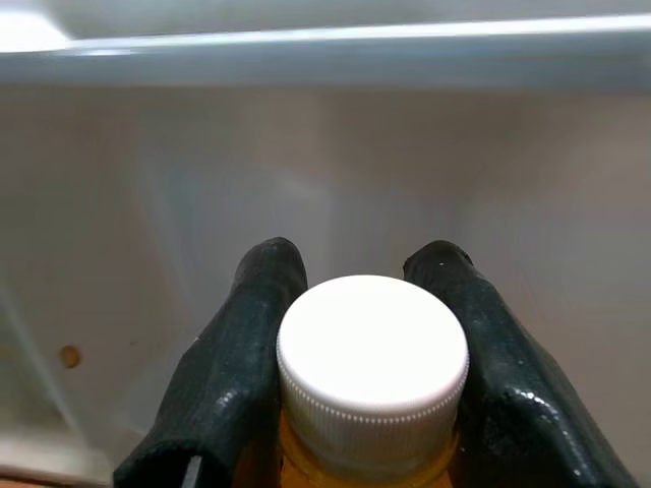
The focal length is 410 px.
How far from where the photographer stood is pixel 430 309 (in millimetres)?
66

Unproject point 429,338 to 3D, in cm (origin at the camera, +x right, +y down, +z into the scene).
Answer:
(1.5, 1.5, 6.1)

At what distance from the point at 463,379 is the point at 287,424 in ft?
0.088

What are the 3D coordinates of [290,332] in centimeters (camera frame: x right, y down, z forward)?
(-0.5, 1.4, 6.3)

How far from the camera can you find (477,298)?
6.8 centimetres

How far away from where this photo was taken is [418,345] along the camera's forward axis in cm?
6.0

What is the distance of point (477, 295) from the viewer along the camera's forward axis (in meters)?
0.069

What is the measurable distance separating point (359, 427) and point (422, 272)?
1.45 inches

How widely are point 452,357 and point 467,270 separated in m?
0.024

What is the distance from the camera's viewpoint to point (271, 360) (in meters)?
0.060

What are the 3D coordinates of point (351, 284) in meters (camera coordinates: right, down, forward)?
(0.004, 0.008, 0.072)

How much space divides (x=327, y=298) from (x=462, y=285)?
24 millimetres

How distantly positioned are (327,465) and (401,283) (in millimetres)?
31

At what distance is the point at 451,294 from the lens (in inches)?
2.81

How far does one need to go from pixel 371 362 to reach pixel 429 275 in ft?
0.091

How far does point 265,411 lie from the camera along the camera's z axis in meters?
0.056

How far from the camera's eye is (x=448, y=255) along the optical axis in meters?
0.086

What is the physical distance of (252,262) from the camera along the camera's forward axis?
0.081 meters
